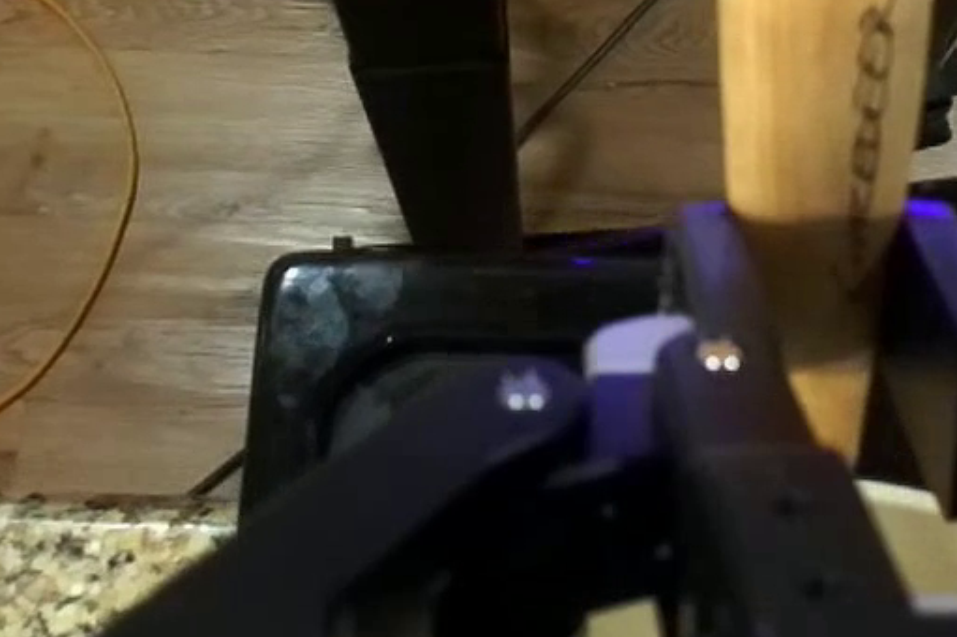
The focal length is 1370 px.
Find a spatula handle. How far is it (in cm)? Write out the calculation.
Position in the image: (823, 4)
Endpoints: (719, 44), (925, 61)
Size in the image = sqrt((925 - 719)**2 + (61 - 44)**2) = 207 px
Actual size ~ 2.3 cm
Distance from the camera = focal length * actual size / size in the image = 1370 * 2.3 / 207 = 15.2 cm
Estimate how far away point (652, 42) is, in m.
1.41
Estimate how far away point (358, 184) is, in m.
1.36
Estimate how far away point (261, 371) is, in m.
0.36
